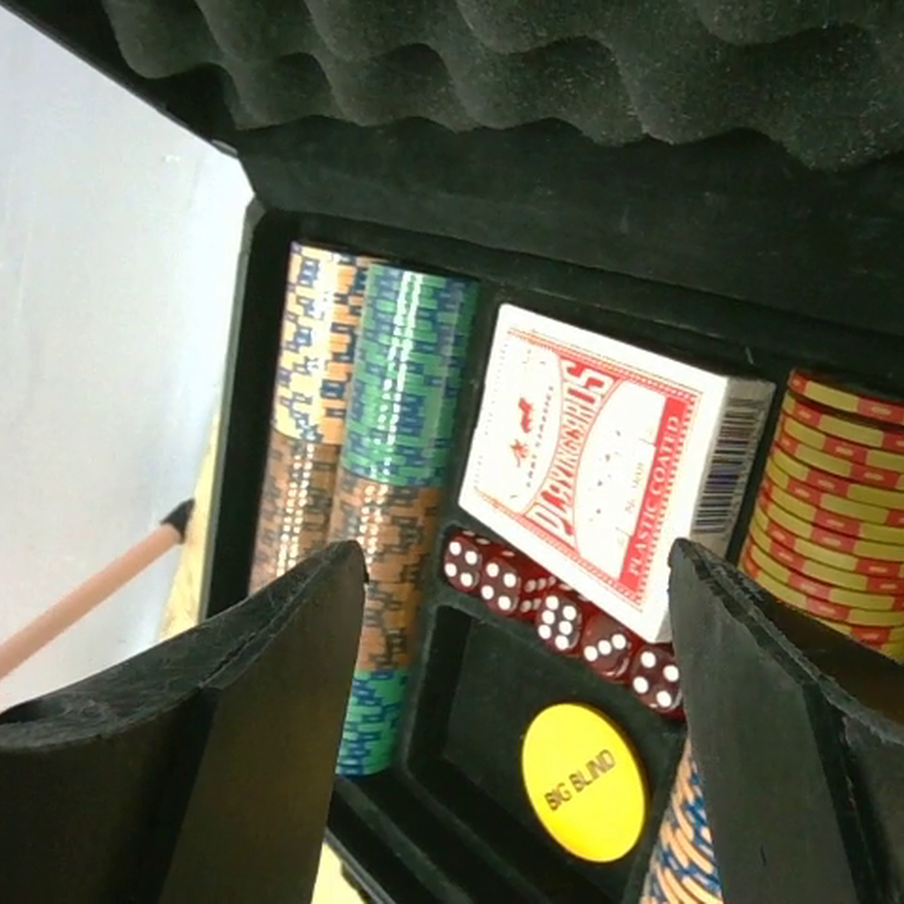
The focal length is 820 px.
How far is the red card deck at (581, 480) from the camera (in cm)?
22.9
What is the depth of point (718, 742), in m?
0.112
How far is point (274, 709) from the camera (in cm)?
9.6
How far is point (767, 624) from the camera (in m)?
0.103
